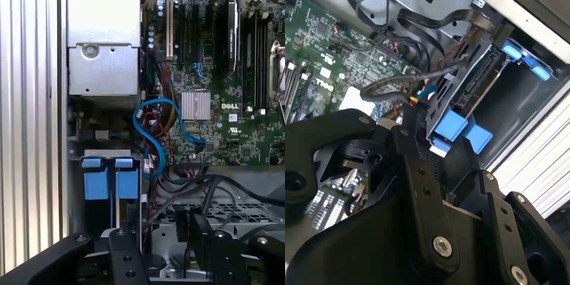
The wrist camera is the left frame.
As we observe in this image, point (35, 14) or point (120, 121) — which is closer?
point (120, 121)

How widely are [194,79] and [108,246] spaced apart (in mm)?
304

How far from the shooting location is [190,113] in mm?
356

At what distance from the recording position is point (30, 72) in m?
0.376

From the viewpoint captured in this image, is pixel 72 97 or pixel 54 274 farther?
pixel 72 97

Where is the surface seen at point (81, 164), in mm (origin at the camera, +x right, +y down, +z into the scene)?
(-58, 21, 223)

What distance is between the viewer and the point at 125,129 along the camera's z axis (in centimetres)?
35.0

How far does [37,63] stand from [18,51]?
35 millimetres

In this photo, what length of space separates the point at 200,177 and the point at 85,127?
7.83 inches

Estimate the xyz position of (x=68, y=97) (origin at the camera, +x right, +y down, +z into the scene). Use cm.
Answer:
(-6.8, -4.1, 21.5)

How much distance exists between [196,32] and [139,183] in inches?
10.12

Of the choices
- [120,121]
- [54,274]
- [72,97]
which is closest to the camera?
[54,274]

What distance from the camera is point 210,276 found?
8.2 centimetres

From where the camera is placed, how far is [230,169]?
37.7cm

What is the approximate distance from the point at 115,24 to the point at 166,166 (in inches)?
8.71

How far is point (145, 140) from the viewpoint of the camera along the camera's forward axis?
30.6cm

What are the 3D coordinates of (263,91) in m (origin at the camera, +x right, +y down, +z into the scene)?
(0.182, -0.076, 0.350)

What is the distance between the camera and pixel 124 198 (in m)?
0.226

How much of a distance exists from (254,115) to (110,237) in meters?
0.313

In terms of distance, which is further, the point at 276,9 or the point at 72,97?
the point at 276,9

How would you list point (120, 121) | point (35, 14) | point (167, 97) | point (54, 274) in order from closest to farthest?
1. point (54, 274)
2. point (167, 97)
3. point (120, 121)
4. point (35, 14)

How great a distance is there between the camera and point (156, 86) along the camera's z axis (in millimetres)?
338

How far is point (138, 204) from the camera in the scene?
23.2 cm
